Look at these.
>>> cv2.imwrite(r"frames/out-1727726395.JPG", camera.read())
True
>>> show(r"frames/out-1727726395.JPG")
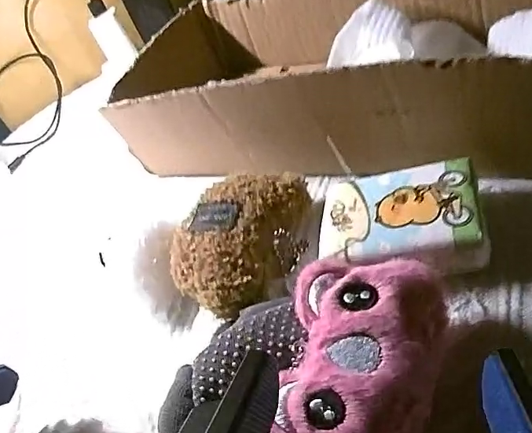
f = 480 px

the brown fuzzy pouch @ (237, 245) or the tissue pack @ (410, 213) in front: the tissue pack
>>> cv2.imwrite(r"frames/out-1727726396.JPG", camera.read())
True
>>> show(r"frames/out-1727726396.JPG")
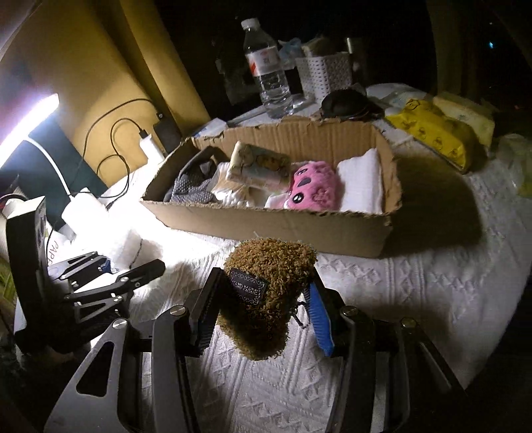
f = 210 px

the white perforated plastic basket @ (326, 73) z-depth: 332mm
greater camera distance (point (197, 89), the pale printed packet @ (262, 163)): point (197, 89)
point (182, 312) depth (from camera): 73mm
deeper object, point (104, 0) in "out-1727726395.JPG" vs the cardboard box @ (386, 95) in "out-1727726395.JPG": point (104, 0) in "out-1727726395.JPG"
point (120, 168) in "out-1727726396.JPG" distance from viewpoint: 394mm
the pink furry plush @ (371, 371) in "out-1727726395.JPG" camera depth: 132mm
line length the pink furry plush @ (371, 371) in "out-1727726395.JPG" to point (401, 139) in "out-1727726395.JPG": 110mm
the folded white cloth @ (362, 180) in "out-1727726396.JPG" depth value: 173mm
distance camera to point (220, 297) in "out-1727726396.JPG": 101mm
